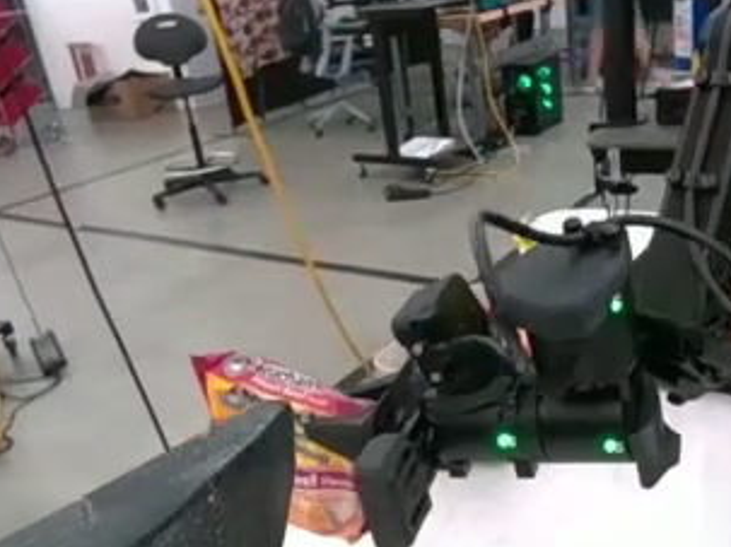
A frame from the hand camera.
How much greater is the camera distance to the spot at column 8, row 290 than to the spot at column 693, row 459?

About 3.08m further away.

How much greater is the camera distance to the spot at column 360, row 302 than to the spot at column 724, row 531?

About 2.53m further away.

How much greater is the camera distance to the spot at column 314, row 138 than to the spot at column 83, row 468?

About 3.23m further away.

need distance the spot at column 360, row 302 to the spot at column 8, row 290

About 1.66m, straight-line.

Tell me how far into the scene the spot at column 336, row 420 sits, measured from the camera.

Somewhere near 0.48m.

Any idea how far the spot at column 314, row 138 is from the spot at column 83, row 468?

Approximately 3.59m.

